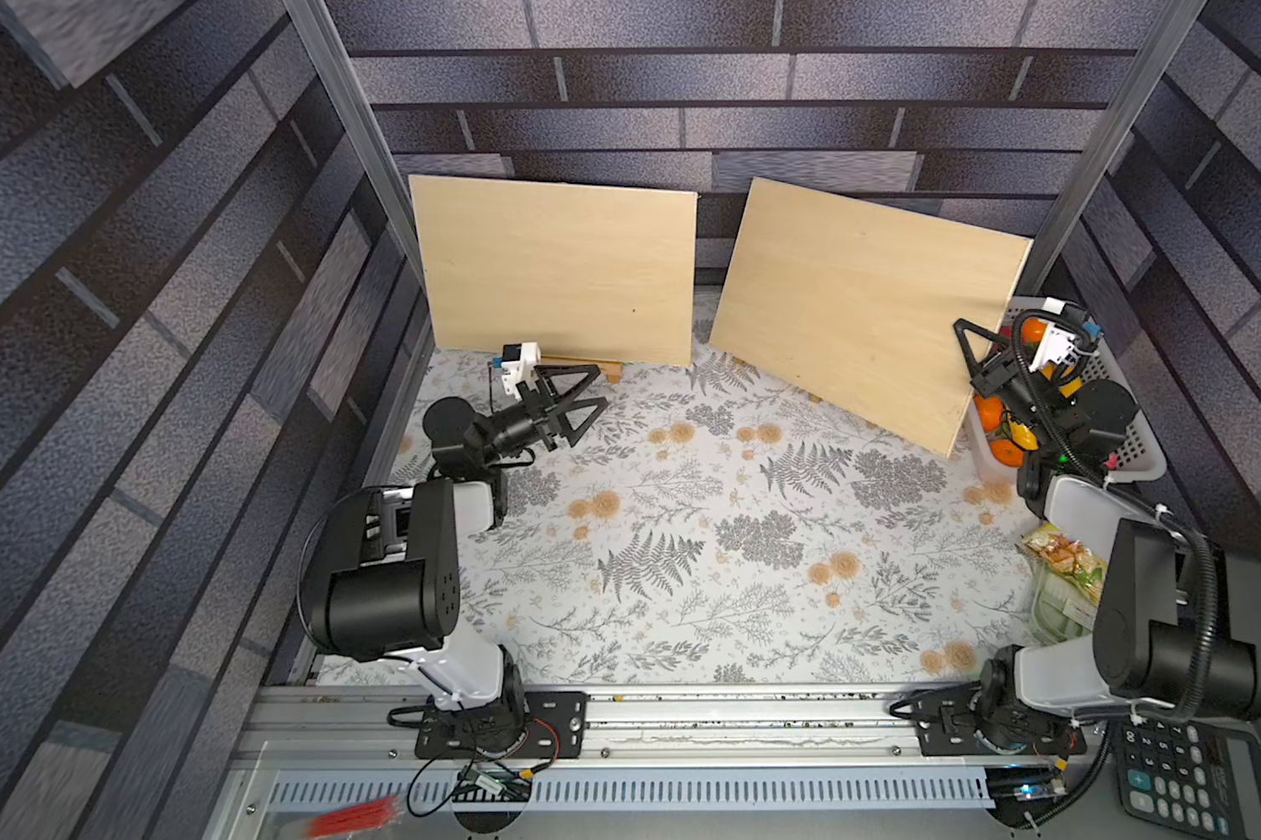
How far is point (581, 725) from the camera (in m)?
0.753
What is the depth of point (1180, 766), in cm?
71.4
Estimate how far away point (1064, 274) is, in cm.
114.5
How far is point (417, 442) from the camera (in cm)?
101.5
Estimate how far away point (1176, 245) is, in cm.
87.1
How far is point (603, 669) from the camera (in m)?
0.803
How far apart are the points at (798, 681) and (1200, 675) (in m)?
0.495
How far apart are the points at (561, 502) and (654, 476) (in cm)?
14.9
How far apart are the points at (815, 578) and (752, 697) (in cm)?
17.6
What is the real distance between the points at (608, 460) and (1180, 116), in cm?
98.5
